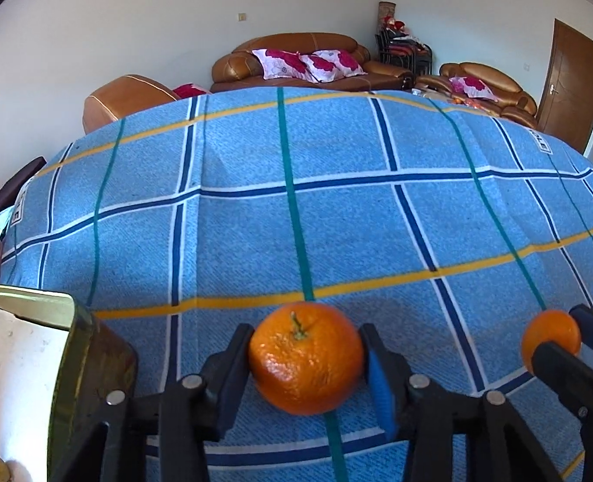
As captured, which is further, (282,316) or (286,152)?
(286,152)

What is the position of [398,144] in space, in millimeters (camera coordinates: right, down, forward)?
(78, -76, 187)

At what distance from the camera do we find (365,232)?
16.4cm

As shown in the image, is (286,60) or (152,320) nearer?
(152,320)

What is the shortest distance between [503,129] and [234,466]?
0.354 meters

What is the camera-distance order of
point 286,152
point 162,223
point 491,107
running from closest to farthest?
point 162,223 < point 286,152 < point 491,107

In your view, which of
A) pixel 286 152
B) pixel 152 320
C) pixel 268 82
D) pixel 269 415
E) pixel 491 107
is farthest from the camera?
pixel 491 107

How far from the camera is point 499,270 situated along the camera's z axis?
0.142m

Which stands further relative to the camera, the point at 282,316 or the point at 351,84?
the point at 351,84

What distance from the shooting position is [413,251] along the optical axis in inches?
6.10

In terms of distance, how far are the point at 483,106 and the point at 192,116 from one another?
2949mm

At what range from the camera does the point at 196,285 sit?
137 mm

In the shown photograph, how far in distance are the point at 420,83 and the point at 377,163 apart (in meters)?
3.228

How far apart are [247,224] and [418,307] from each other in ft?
0.366

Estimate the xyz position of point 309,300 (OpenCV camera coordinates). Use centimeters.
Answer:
(0.7, 3.1, 13.6)

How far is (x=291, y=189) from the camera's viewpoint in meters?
0.179

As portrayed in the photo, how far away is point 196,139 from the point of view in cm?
19.6

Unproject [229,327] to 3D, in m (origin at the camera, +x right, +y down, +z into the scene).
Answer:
(-0.034, 0.043, 0.125)

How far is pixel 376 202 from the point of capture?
176 millimetres

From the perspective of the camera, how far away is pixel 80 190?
176mm

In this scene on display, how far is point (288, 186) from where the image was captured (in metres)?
0.179

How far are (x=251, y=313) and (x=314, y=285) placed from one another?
0.120 ft

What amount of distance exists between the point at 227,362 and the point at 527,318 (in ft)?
0.566
